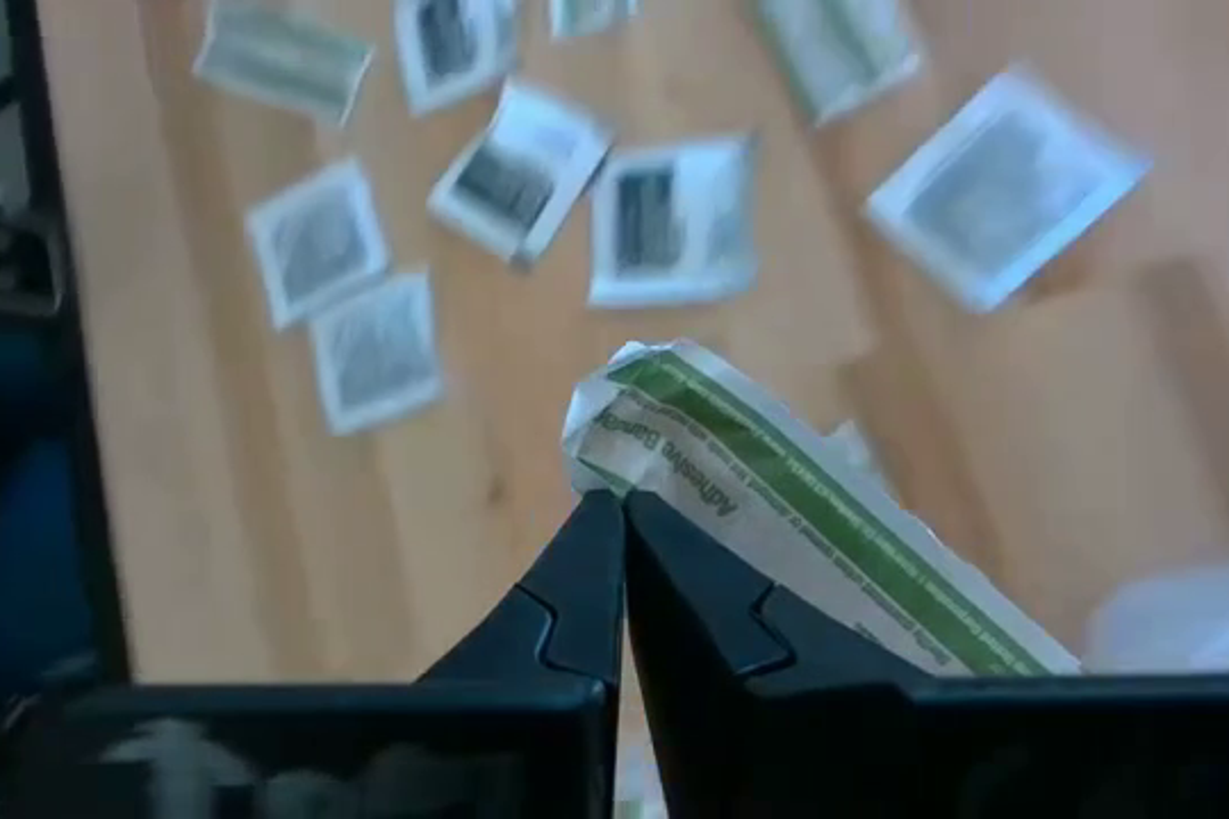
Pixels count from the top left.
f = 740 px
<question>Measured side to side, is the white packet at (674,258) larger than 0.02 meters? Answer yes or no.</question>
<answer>Yes.</answer>
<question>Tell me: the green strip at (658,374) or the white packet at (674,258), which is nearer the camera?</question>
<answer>green strip</answer>
